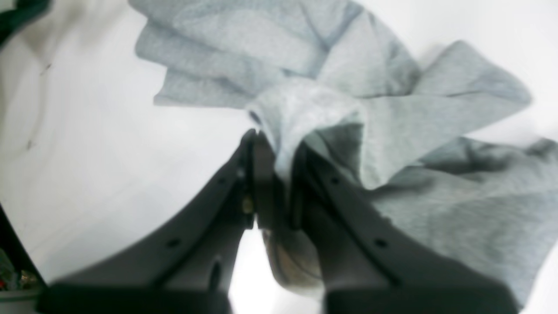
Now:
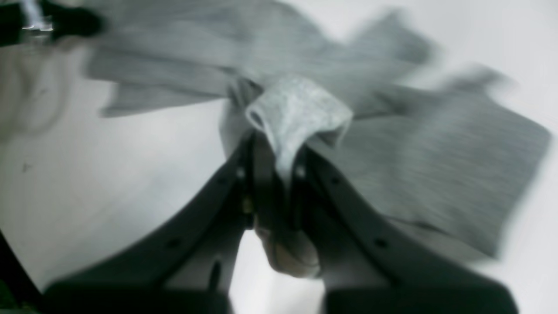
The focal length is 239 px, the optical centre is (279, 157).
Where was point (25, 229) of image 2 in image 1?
[27, 210]
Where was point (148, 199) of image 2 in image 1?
[155, 193]
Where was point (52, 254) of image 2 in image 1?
[53, 240]
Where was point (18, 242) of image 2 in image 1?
[18, 223]
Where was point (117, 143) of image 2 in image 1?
[126, 130]
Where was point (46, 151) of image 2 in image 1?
[51, 130]
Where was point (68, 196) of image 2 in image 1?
[72, 181]
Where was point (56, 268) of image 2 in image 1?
[56, 254]
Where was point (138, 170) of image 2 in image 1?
[146, 161]
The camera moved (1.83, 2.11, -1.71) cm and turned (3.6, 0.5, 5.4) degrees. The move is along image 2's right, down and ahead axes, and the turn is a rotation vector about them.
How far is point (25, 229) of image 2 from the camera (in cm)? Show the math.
Match in image 1: (27, 210)
Lens distortion: small
Corrected for the turn = (27, 210) rotated by (-3.6, -0.5, -5.4) degrees = (25, 251)
Shift in y = 251 - 229 = 22 px
Pixels from centre = 251 - 157 = 94 px
Depth = (focal length * move down - pixels from centre * move ahead) / shift = (239 * 2.11 - 94 * (-1.71)) / 22 = (504.29 - (-160.74)) / 22 = 665.03 / 22 = 30.2 cm
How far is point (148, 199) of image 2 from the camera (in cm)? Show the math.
Match in image 1: (155, 193)
Lens distortion: small
Corrected for the turn = (155, 193) rotated by (-3.6, -0.5, -5.4) degrees = (155, 221)
Shift in y = 221 - 199 = 22 px
Pixels from centre = 221 - 157 = 64 px
Depth = (focal length * move down - pixels from centre * move ahead) / shift = (239 * 2.11 - 64 * (-1.71)) / 22 = (504.29 - (-109.44)) / 22 = 613.73 / 22 = 27.9 cm
